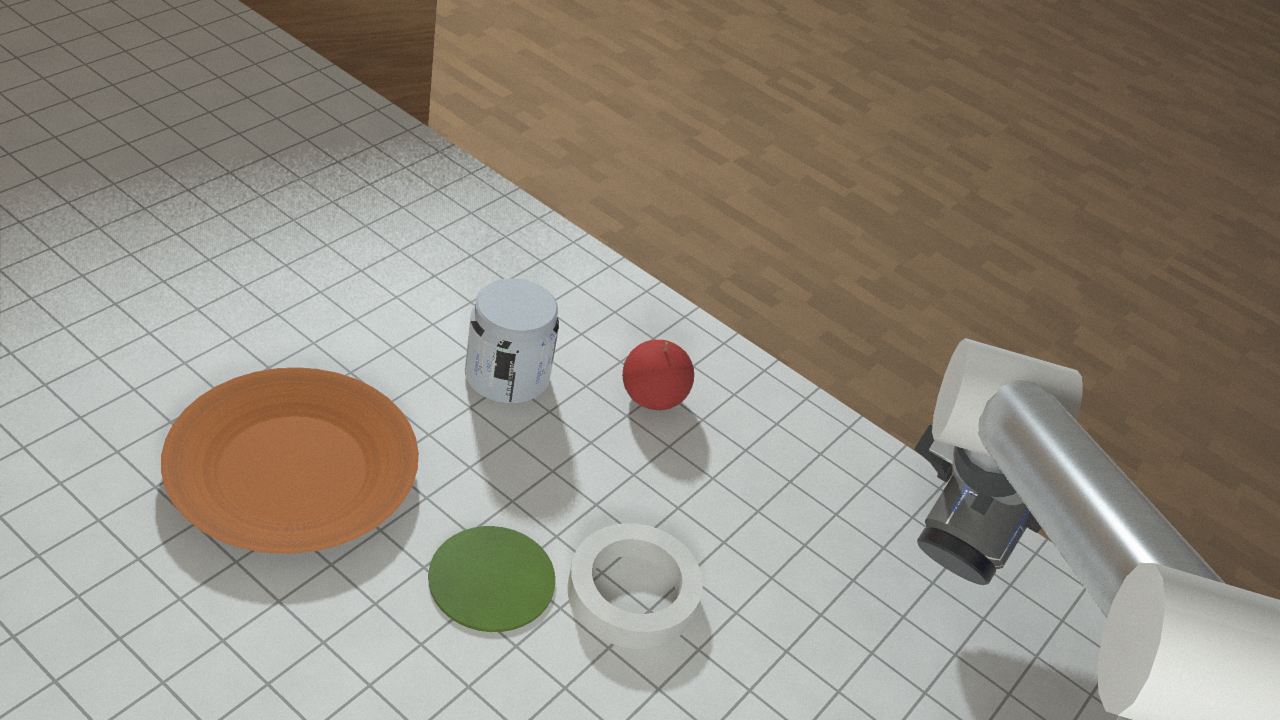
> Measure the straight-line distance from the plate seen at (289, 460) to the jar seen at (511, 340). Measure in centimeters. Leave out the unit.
21.9
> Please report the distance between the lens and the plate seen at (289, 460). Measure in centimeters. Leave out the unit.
110.4
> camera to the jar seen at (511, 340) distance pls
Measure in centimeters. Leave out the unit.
114.7
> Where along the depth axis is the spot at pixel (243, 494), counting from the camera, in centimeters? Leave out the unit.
107.0
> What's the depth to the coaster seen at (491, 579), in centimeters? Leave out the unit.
105.0
